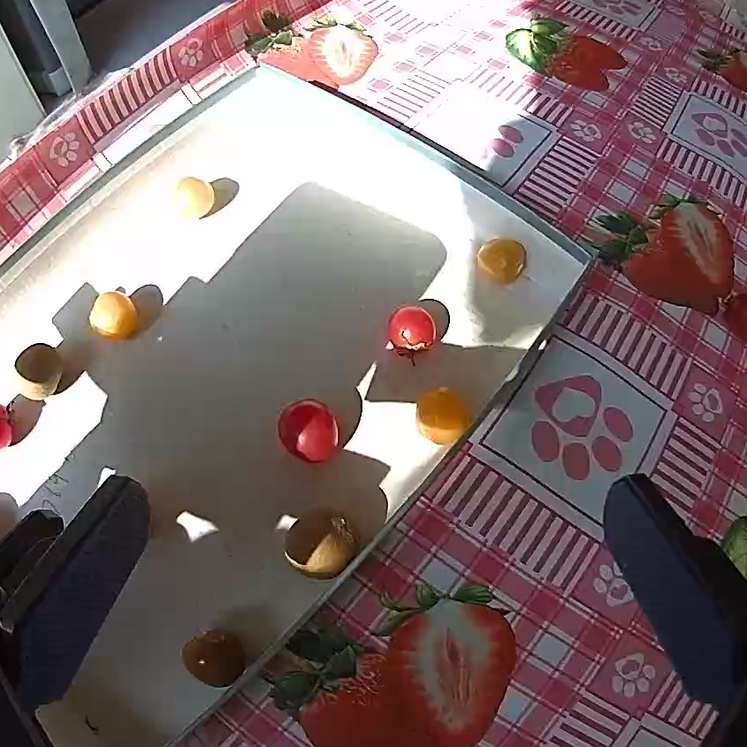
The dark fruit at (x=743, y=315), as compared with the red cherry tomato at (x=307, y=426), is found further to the right in the image.
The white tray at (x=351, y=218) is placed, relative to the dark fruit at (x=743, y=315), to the left in this shot.
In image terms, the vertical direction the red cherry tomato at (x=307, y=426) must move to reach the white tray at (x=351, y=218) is up.
